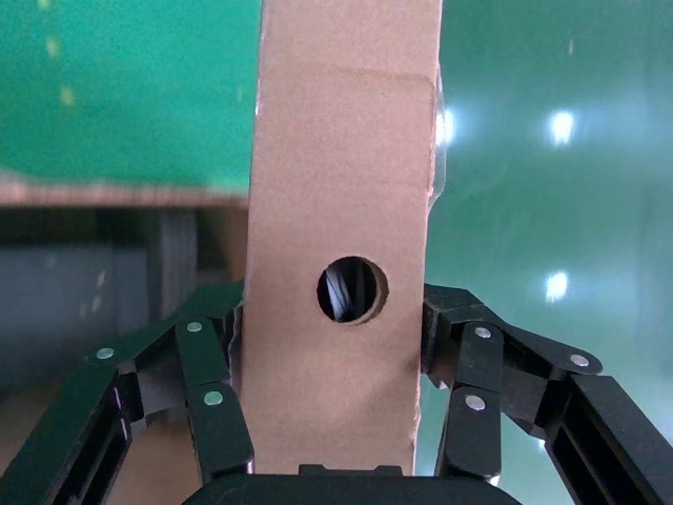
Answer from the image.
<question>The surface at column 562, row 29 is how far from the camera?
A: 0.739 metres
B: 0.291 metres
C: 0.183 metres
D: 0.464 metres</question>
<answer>A</answer>
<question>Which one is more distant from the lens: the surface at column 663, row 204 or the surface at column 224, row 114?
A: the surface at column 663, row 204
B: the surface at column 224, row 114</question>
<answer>A</answer>
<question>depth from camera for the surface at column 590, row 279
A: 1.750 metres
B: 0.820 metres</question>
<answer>B</answer>
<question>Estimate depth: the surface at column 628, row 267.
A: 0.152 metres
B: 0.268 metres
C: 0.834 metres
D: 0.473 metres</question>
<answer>C</answer>
